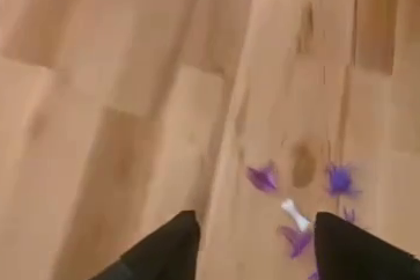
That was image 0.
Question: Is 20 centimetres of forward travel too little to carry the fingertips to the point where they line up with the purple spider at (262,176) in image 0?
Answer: no

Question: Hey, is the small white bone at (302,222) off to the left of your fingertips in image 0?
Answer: no

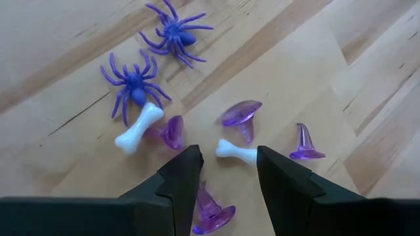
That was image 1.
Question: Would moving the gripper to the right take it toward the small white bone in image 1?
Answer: no

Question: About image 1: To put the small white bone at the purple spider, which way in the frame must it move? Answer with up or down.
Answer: up

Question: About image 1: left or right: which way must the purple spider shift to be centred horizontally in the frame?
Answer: right

